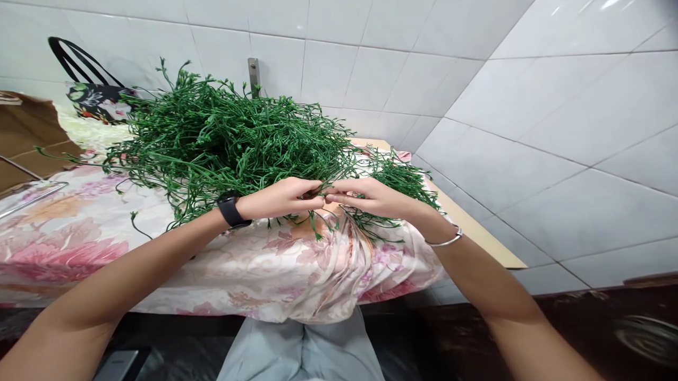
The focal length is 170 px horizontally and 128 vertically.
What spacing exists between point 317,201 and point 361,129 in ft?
1.982

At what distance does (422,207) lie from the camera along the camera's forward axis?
21.9cm

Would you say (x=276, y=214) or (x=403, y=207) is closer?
(x=276, y=214)

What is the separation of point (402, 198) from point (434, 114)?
0.679 m

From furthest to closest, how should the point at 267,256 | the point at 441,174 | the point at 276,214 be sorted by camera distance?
the point at 441,174
the point at 267,256
the point at 276,214

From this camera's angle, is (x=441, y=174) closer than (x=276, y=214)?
No

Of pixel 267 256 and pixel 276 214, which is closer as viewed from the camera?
pixel 276 214

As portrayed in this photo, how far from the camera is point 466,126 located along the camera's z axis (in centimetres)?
63.2

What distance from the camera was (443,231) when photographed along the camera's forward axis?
22.3 centimetres

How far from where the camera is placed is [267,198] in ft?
0.577

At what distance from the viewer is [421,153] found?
812 mm

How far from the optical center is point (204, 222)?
6.01 inches

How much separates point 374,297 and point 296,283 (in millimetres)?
190

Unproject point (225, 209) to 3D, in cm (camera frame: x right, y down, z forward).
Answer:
(-11.8, 2.7, 15.7)

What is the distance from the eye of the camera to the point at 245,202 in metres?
0.169

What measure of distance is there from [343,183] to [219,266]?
21.1cm

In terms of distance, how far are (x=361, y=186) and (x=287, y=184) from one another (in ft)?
0.296

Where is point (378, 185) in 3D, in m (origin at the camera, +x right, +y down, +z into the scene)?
(0.046, -0.007, 0.215)

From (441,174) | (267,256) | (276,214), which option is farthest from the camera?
(441,174)

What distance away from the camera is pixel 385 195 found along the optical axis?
211 mm

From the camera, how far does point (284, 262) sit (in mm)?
212

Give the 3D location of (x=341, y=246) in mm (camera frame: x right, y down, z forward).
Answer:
(1, 106, 246)

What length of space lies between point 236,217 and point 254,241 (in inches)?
3.28
